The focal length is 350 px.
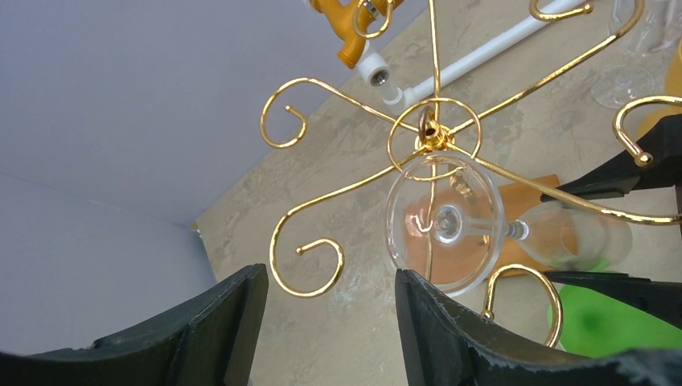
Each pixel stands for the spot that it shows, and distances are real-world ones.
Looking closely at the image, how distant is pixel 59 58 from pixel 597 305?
67.7cm

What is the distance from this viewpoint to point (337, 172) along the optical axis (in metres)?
0.627

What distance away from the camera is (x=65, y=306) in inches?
17.62

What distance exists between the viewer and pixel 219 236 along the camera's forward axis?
71.2 centimetres

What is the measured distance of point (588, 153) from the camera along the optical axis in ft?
1.494

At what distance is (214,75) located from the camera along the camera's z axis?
56.3cm

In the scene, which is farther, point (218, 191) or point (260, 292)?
point (218, 191)

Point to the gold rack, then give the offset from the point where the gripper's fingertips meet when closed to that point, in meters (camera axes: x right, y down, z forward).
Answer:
[432,137], offset (0.057, -0.057, 0.052)

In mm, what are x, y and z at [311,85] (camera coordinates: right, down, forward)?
(-64, -207, 660)

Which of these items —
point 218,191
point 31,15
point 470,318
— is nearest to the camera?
point 470,318

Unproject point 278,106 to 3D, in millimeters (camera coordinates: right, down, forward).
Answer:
(-128, -168, 666)

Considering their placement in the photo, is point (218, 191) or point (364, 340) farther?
point (218, 191)

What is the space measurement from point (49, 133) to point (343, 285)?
0.495 metres

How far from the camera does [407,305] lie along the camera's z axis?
8.5cm

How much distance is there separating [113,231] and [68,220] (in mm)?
70

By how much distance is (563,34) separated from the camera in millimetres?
516

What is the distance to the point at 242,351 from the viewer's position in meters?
0.094

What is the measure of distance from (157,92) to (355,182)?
34.6 cm
